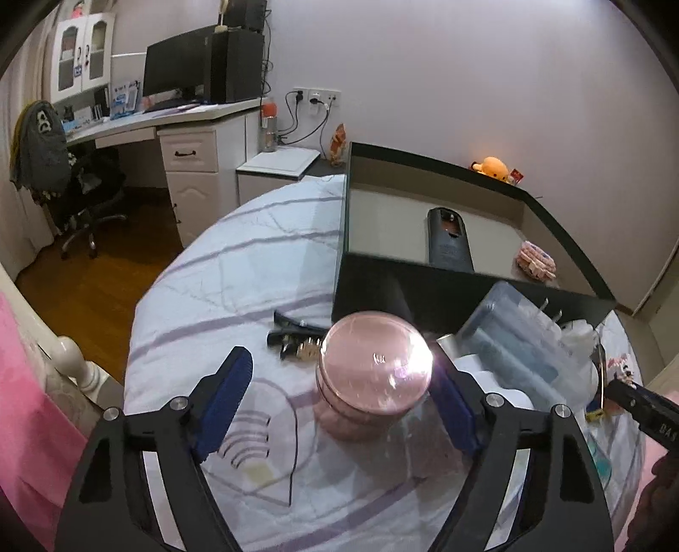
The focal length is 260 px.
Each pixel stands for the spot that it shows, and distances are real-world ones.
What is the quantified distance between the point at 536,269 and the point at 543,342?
0.497ft

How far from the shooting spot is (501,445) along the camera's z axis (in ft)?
0.161

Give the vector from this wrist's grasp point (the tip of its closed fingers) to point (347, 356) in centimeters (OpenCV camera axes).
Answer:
(0.6, -0.5, -3.4)

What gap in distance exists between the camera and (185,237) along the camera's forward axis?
46.03 inches

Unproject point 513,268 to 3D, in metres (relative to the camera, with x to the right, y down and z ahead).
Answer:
(0.199, -0.012, 0.240)

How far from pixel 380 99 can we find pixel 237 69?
69.7 centimetres

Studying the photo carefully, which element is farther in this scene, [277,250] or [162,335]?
[277,250]

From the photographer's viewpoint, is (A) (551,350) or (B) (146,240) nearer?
(A) (551,350)

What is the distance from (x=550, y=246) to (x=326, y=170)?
42.53 inches

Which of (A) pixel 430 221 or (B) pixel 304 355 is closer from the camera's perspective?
(B) pixel 304 355

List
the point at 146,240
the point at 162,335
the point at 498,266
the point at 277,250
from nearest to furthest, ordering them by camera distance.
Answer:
1. the point at 162,335
2. the point at 277,250
3. the point at 498,266
4. the point at 146,240

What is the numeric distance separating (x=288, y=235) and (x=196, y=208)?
40.87 inches

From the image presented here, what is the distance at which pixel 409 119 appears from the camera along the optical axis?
3.603 ft

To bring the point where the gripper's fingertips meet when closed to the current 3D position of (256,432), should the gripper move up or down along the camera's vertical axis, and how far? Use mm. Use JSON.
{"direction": "down", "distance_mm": 38}

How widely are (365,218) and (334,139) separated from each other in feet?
3.564

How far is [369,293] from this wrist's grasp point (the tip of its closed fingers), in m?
0.037

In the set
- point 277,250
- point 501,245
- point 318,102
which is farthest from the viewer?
point 318,102

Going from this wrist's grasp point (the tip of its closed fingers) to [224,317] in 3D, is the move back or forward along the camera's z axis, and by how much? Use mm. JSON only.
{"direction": "forward", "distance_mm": 22}

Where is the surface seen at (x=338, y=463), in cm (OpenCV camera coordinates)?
(0.2, 8.6, 10.0)

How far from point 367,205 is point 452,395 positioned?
240mm

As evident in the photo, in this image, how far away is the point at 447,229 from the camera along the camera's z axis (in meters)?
0.239

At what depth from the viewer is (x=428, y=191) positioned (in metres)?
0.324

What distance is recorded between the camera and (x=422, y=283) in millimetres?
137

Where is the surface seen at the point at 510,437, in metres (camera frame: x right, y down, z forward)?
(0.050, 0.044, 0.051)

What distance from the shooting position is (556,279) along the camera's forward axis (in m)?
0.236

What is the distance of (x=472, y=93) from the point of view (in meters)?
0.917

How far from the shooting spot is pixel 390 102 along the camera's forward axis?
1.062 metres
